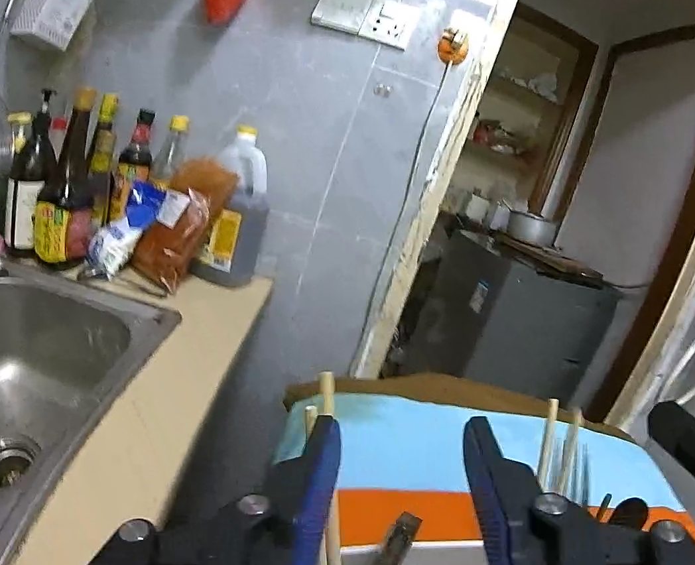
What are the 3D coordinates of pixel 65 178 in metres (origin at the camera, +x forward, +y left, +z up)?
(0.477, 0.412, 0.159)

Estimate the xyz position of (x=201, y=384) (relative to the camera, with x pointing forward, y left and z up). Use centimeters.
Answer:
(39.1, 15.2, -10.1)

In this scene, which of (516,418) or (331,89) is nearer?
(516,418)

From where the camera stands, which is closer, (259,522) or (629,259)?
(259,522)

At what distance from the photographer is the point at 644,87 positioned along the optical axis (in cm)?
126.2

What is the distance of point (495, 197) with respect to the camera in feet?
6.716

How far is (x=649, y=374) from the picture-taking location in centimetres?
81.8

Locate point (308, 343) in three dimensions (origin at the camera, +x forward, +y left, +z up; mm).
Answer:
(777, 77, -115)

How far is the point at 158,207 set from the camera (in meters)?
0.586

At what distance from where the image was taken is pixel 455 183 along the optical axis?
202.4cm

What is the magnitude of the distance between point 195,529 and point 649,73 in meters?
1.997

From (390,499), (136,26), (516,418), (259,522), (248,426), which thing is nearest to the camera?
(259,522)

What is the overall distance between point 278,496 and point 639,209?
1.588 meters

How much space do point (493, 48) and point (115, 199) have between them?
27.89 inches

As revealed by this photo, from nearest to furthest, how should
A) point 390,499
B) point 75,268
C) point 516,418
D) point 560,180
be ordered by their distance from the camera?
point 390,499 < point 516,418 < point 75,268 < point 560,180

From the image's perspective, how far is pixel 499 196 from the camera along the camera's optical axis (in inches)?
80.50

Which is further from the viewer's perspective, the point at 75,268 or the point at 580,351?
the point at 580,351

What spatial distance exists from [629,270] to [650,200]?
27.9 cm

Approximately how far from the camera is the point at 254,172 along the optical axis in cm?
61.1

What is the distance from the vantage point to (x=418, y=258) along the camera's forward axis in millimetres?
746

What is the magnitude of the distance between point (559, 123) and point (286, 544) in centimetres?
220.8

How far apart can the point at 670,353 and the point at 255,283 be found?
3.256ft

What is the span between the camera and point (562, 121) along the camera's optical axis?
5.796 feet
